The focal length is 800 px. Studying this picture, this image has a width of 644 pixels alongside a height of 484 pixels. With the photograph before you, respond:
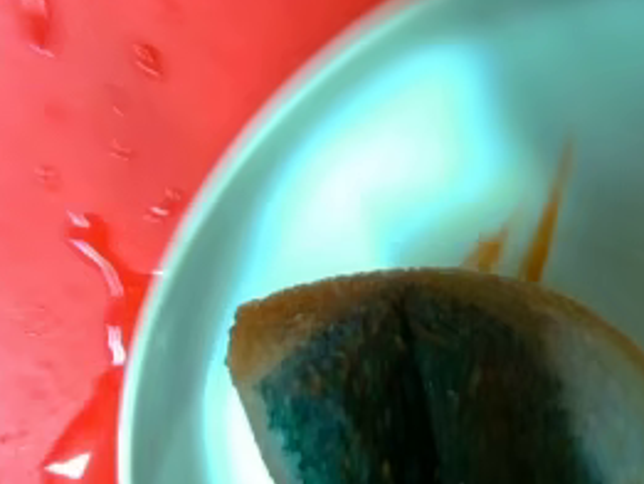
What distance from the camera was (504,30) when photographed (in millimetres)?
131

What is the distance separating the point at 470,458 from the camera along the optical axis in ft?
0.226

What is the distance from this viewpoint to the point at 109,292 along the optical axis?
14.5 centimetres

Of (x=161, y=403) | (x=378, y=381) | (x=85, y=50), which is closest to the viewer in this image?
(x=378, y=381)

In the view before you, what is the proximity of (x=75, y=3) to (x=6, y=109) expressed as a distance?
0.79 inches

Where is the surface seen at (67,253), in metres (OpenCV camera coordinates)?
(-0.042, 0.002, 0.142)

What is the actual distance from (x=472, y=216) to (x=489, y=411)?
0.073 metres

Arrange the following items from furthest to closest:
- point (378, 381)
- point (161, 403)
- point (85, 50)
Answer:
point (161, 403), point (85, 50), point (378, 381)

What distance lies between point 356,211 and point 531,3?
0.150 feet

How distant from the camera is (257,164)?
13.8cm

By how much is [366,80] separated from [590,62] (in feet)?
0.127

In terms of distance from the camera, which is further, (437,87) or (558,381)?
(437,87)

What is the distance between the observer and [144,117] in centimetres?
13.5

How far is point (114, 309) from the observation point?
146 millimetres

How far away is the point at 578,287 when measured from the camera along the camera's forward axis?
14.7 cm

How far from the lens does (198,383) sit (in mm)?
151

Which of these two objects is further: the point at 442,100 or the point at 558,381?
the point at 442,100

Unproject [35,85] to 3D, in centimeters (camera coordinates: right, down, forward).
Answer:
(-4.4, -2.4, 13.2)

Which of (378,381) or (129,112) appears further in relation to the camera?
(129,112)

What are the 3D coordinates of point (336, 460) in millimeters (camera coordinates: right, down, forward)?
(2, 19, 71)

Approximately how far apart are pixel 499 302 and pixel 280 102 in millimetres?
66

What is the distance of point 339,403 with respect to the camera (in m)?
0.073
